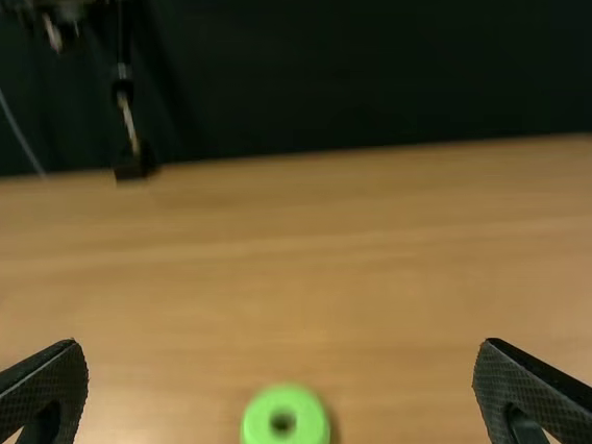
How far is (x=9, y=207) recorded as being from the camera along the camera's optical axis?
1.812 feet

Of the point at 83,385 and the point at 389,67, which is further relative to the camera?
the point at 389,67

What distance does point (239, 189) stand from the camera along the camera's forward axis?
1.817ft

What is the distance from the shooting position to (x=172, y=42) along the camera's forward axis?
64.8 cm

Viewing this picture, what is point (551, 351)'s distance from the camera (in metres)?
0.300

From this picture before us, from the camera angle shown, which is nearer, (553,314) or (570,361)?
(570,361)

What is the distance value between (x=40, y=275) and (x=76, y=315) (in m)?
0.092

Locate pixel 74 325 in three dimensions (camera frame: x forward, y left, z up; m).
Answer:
(0.347, 0.195, -0.092)

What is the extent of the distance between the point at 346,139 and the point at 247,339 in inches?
19.01

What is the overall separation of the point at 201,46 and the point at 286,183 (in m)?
0.291

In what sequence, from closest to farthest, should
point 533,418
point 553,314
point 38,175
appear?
point 533,418
point 553,314
point 38,175

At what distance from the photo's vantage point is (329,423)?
0.856 ft

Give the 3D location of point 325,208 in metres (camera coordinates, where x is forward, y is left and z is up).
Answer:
(0.494, -0.036, 0.016)

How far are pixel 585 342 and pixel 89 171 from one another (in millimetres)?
773

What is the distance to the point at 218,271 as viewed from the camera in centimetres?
40.1

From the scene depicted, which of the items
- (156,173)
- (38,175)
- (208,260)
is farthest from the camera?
(38,175)

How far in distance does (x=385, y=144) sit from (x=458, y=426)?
54.3 cm

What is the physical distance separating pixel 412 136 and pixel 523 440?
0.682 meters

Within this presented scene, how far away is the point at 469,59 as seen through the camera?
65.4 cm

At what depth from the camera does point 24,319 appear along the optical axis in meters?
0.357

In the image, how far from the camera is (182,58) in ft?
2.167

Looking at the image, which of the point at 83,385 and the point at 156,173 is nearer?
the point at 83,385

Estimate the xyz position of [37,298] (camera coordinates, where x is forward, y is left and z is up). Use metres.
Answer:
(0.381, 0.252, -0.075)
